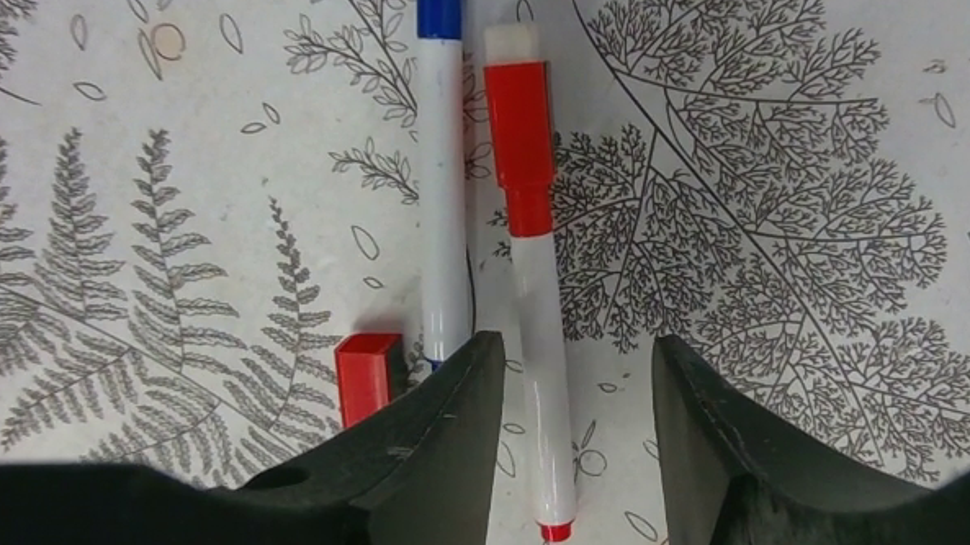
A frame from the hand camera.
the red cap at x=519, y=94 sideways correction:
Left 1 cm
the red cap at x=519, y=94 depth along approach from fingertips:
3 cm
